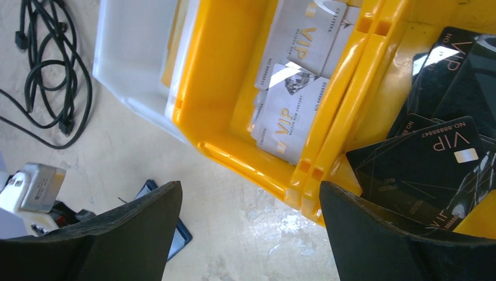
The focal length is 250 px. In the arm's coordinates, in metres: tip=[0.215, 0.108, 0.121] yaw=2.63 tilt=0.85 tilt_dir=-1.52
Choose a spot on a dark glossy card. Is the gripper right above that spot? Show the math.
Dark glossy card: pixel (451, 48)
Where the gripper would land: (307, 160)
Error right in the image ≈ 0.099 m
Error up in the image ≈ 0.088 m
Image right, in the arm's axes = (cos(yaw), sin(yaw)) = (cos(2.63), sin(2.63)) = (-0.872, 0.490)
Image up, in the arm's axes = (-sin(yaw), cos(yaw)) = (-0.490, -0.872)
Move = error right × image right + error up × image up = 0.099 × (-0.872, 0.490) + 0.088 × (-0.490, -0.872) = (-0.129, -0.028) m
Target = tip + move = (0.215, 0.108) + (-0.129, -0.028) = (0.086, 0.080) m
Length of the move = √((-0.129)² + (-0.028)²) = 0.132 m
Lined up (within 0.02 m)? 0.132 ≥ 0.02, so no
